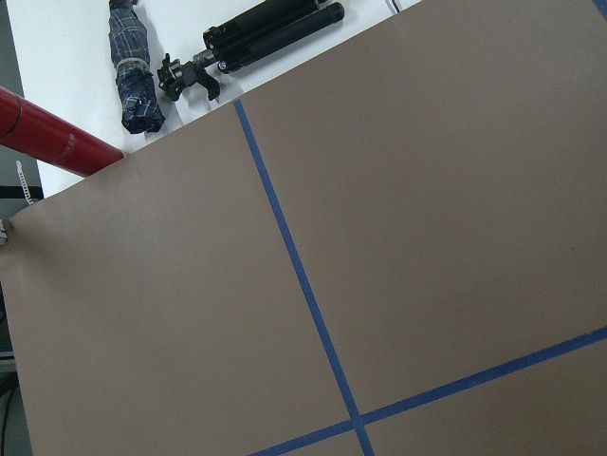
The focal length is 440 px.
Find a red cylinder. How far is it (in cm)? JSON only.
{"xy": [30, 130], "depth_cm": 54.1}
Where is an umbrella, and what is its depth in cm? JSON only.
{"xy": [142, 116], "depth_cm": 66.1}
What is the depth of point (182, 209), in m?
0.55
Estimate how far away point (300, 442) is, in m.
0.46
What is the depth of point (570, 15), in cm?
46.2
